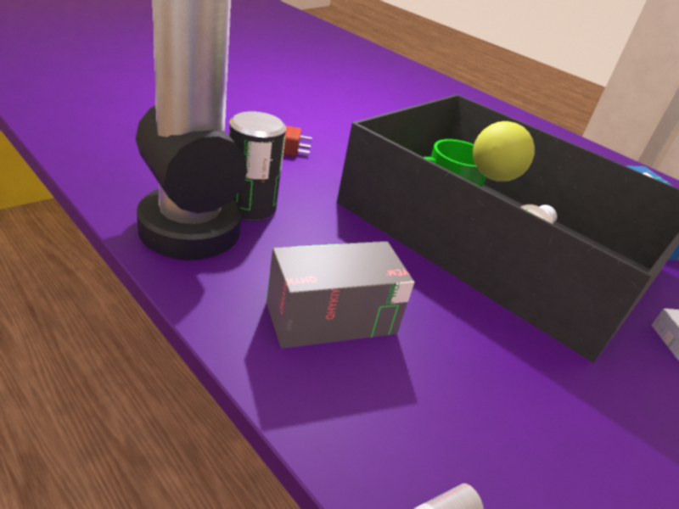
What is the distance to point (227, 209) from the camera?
2.024 ft

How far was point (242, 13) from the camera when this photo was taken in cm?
151.9

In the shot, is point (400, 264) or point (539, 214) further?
point (539, 214)

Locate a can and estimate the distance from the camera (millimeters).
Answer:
(260, 162), 618 millimeters

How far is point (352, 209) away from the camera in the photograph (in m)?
0.727

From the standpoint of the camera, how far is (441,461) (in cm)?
43.5

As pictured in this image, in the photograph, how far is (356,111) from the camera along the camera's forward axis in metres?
1.043

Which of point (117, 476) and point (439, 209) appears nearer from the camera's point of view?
point (439, 209)

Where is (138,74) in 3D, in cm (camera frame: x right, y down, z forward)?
(-38.2, -34.3, 100.5)

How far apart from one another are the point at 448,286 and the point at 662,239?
1.059 feet

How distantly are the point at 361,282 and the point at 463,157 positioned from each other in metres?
0.374

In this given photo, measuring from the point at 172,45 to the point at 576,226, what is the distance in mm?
610

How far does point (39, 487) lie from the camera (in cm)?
107.4

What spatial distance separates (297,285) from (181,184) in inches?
6.52

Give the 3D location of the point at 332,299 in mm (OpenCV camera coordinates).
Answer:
(-7, 42, 485)

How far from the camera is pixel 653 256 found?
729mm

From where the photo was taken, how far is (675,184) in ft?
3.350

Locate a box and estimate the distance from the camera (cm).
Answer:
(336,293), 48.1 cm

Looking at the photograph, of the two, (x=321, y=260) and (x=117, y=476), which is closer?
(x=321, y=260)
